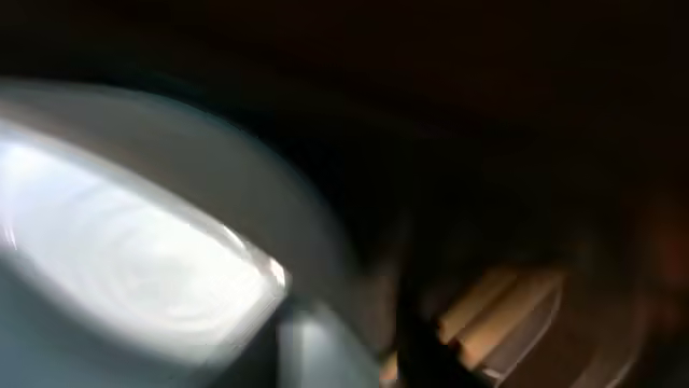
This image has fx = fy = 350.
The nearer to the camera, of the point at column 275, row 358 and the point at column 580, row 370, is the point at column 275, row 358.
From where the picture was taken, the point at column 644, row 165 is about 79mm away.
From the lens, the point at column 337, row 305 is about 89mm away.
